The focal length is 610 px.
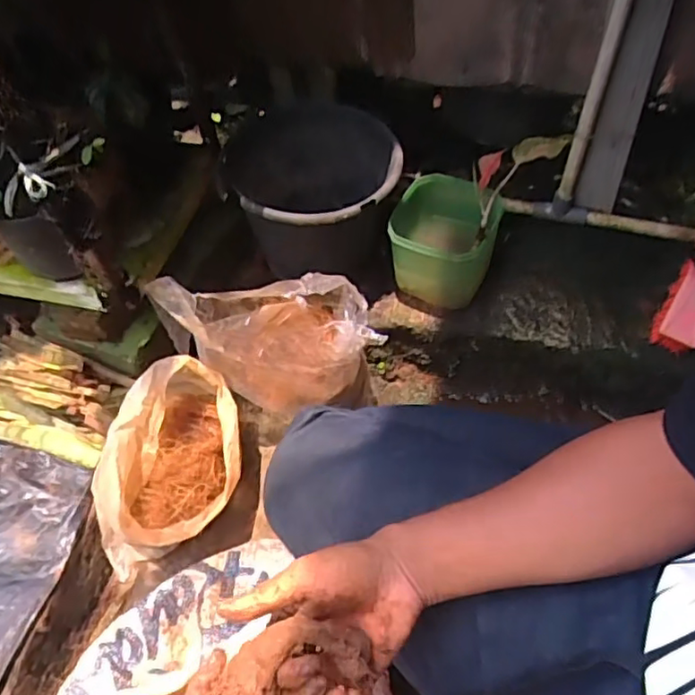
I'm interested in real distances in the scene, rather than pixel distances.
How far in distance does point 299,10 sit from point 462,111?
472mm

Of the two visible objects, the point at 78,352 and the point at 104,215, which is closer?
the point at 104,215

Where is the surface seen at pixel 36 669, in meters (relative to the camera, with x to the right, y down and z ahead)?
(-0.410, 0.424, 0.803)

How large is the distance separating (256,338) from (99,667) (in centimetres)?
39.7

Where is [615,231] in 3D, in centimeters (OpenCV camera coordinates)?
(45.0, -19.5, 102.3)

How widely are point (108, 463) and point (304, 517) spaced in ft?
0.943

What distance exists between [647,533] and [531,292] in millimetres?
675

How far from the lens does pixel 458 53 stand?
37.67 inches

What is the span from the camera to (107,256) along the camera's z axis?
81.7 centimetres

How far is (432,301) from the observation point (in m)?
1.036

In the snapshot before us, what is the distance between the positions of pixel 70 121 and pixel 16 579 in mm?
600

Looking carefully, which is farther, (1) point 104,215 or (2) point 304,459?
(1) point 104,215

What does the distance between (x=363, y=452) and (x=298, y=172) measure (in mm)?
724

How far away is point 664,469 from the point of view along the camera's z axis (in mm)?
420

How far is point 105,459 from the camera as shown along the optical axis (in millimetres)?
733

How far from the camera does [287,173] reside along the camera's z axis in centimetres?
118.2

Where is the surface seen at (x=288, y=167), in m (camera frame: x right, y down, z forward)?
(-0.112, -0.346, 1.168)

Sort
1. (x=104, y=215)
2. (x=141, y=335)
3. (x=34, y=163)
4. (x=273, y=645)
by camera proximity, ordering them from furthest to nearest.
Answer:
1. (x=141, y=335)
2. (x=104, y=215)
3. (x=34, y=163)
4. (x=273, y=645)

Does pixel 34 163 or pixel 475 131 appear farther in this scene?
pixel 475 131

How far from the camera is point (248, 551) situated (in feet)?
2.476

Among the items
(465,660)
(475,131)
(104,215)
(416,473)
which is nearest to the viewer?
(465,660)

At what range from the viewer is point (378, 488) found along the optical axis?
1.873ft

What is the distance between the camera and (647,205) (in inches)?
40.69
